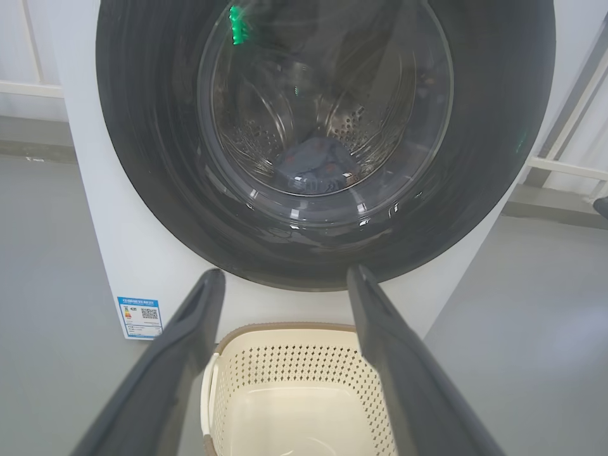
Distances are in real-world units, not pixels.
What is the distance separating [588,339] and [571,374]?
171 mm

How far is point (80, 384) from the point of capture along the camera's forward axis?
19.28 inches

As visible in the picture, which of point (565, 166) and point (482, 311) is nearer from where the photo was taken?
point (482, 311)

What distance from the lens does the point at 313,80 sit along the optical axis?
0.362 m

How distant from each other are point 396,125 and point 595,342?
2.739 feet

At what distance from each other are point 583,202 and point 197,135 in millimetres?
1780

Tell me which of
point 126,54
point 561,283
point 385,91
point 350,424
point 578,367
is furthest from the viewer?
point 561,283

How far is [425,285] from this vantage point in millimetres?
526

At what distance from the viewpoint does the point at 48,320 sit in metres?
0.570

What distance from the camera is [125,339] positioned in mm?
567

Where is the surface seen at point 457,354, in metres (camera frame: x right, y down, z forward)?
(0.329, 0.273, 0.673)

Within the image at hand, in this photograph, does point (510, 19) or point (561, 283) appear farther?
point (561, 283)

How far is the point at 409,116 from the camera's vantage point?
0.374 m

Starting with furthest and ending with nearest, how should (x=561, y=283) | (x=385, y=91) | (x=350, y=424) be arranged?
(x=561, y=283) > (x=350, y=424) > (x=385, y=91)

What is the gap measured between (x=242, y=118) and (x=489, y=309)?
793 mm

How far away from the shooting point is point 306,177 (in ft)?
1.396

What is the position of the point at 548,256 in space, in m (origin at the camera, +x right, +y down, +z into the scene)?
(0.870, 0.103, 1.110)

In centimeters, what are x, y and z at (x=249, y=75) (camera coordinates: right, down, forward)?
(-6.3, -17.7, 35.1)

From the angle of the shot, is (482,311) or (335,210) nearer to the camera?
(335,210)

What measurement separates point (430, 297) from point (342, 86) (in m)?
0.381

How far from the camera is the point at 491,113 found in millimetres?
334

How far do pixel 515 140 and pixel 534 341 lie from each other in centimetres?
63.0

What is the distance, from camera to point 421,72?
0.340 m
